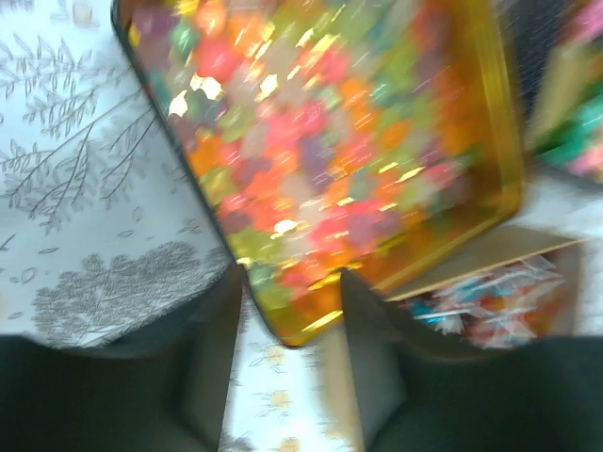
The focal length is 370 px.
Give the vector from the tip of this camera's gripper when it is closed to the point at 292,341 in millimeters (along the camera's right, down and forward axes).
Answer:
(1, 36, 29)

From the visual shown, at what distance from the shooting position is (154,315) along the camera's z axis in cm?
20.8

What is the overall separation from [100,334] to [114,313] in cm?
1.4

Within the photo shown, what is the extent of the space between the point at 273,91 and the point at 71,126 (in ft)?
0.325

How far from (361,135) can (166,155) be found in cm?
10.9

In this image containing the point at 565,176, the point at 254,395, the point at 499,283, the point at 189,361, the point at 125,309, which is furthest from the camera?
the point at 565,176

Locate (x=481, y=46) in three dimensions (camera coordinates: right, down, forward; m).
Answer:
(0.102, -0.099, 0.198)

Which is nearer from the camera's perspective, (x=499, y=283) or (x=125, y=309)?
(x=125, y=309)

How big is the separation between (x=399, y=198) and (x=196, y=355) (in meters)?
0.180

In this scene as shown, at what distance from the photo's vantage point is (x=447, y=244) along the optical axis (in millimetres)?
221

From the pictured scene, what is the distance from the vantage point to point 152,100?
18.1 centimetres

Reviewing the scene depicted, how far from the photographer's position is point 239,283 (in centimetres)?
14.7

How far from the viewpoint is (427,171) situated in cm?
23.4

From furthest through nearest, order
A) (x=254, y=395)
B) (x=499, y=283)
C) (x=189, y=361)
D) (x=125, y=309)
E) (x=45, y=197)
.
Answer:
(x=499, y=283) → (x=254, y=395) → (x=125, y=309) → (x=45, y=197) → (x=189, y=361)

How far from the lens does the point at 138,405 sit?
0.055 meters

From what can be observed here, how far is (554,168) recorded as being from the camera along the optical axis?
0.943 feet

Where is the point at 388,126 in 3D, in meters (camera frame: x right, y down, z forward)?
(0.056, -0.061, 0.218)

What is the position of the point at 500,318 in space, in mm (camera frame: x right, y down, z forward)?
(161, 70, 285)

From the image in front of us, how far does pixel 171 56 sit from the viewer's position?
0.557ft

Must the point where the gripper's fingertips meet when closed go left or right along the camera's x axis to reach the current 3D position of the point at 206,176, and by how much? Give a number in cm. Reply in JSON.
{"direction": "left", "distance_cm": 4.3}

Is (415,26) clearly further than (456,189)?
No

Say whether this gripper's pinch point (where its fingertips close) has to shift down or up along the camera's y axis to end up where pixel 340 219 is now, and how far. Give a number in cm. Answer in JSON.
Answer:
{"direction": "up", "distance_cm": 2.4}

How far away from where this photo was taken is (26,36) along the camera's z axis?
16.1 centimetres

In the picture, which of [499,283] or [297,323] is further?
[499,283]

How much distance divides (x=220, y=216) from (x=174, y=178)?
0.031 metres

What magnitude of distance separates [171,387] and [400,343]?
0.146 ft

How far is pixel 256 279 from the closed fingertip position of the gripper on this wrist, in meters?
0.066
